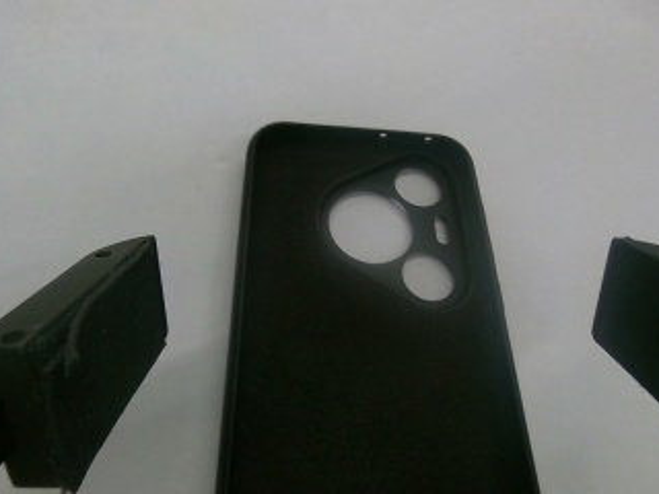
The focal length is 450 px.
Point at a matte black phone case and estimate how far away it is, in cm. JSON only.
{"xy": [375, 406], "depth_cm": 12.3}
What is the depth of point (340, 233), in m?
0.15
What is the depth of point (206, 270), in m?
0.14
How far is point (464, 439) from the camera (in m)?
0.12
